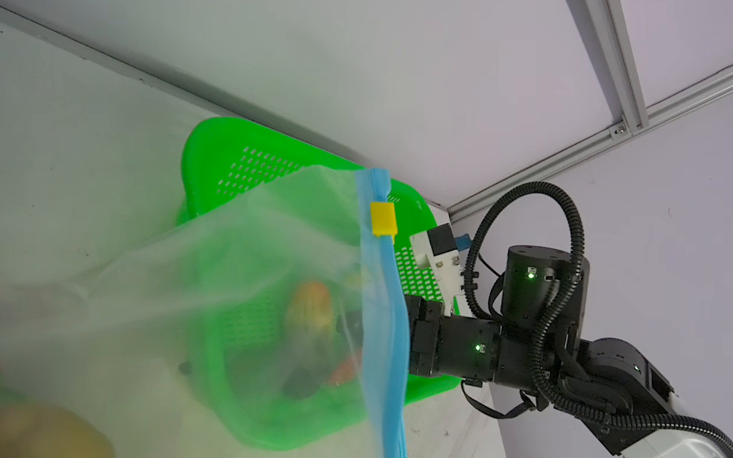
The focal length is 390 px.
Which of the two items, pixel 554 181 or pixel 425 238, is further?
pixel 554 181

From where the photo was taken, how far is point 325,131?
58.5cm

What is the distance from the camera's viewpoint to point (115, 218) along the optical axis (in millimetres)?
357

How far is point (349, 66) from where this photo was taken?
49.0cm

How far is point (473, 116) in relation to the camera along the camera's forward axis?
620 millimetres

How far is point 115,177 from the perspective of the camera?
0.37m

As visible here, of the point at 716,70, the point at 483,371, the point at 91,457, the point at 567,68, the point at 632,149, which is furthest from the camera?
the point at 632,149

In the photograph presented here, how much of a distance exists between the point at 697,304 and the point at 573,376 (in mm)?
489

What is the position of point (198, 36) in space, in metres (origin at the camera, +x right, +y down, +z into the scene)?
(-0.165, -0.176, 0.426)

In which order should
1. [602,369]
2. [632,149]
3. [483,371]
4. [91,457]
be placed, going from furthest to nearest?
1. [632,149]
2. [483,371]
3. [602,369]
4. [91,457]

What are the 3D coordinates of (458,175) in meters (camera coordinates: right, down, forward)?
(0.185, -0.097, 0.784)

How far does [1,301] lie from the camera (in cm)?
28.2

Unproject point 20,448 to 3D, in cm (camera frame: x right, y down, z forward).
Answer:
(-21.5, 12.9, 25.1)

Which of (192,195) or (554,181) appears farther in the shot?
(554,181)

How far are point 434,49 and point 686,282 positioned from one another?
55.8 centimetres

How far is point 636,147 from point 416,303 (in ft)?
2.02

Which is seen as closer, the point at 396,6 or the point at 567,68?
the point at 396,6

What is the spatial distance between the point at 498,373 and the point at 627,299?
19.33 inches

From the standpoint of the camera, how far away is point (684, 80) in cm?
63.0

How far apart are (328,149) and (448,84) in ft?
0.65

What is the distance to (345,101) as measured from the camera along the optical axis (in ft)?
1.78

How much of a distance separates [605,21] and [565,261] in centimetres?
30.9

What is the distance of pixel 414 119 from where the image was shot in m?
0.60
